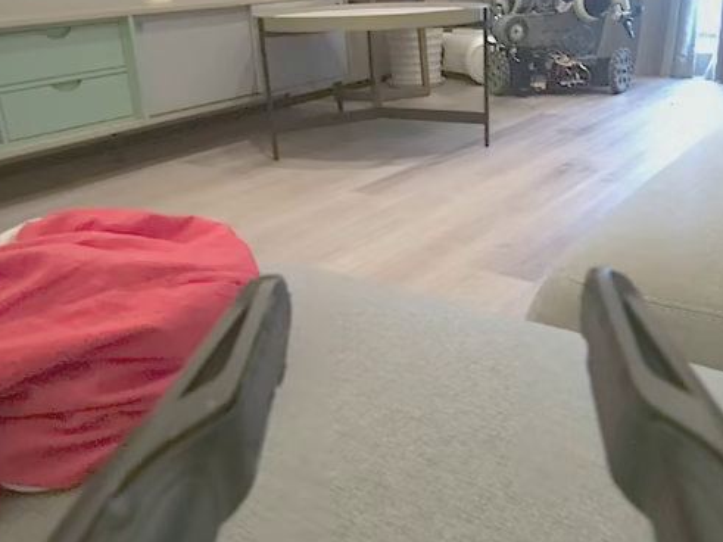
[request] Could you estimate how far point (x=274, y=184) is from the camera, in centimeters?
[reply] 216 centimeters
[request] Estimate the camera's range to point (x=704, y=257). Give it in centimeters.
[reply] 60 centimeters
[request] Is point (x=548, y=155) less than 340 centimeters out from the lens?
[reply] yes
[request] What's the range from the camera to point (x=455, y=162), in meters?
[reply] 2.25 meters
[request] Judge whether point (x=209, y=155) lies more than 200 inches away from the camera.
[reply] no
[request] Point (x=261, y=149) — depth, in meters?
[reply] 2.55 meters
